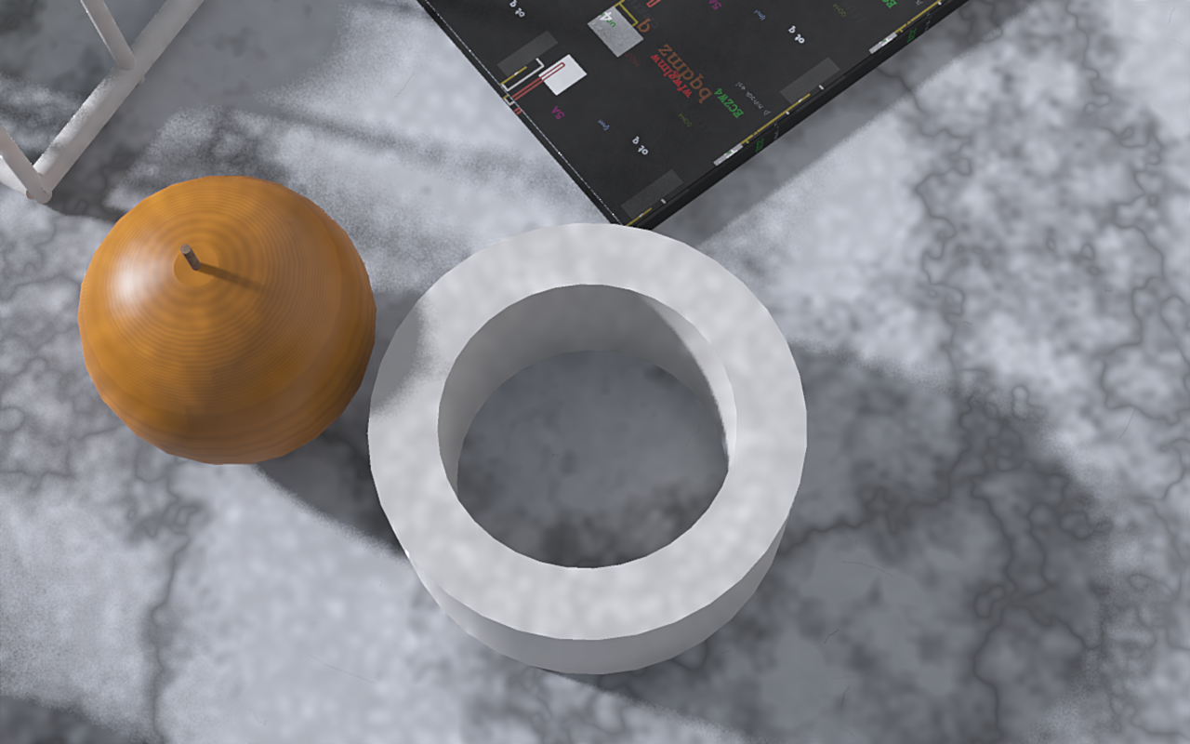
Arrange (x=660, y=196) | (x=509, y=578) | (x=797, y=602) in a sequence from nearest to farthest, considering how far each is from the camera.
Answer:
1. (x=509, y=578)
2. (x=797, y=602)
3. (x=660, y=196)

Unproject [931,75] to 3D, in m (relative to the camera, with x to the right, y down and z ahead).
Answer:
(0.103, -0.091, 0.502)

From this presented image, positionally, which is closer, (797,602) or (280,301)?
(280,301)

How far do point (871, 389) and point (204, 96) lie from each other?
222mm

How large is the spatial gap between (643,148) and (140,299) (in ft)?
0.515

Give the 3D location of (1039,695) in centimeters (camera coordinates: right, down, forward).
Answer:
(11.8, 8.6, 43.6)

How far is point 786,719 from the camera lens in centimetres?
43.5

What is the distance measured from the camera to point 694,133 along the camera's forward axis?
1.594ft

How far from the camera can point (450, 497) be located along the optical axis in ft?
1.342

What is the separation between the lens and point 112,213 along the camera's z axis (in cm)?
49.2

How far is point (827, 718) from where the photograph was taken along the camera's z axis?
1.428ft

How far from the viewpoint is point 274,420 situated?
417 millimetres

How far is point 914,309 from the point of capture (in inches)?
18.70

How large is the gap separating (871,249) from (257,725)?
220mm

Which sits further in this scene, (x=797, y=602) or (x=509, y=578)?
(x=797, y=602)

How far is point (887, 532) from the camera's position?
452 mm

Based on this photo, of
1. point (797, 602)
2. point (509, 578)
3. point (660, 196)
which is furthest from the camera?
point (660, 196)

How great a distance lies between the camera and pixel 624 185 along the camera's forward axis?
481mm

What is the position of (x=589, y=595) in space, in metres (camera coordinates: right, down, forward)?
(-0.001, 0.055, 0.399)

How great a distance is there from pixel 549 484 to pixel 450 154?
0.357 feet

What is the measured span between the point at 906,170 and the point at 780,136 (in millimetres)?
39

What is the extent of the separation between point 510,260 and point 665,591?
97mm

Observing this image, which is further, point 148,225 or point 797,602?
point 797,602
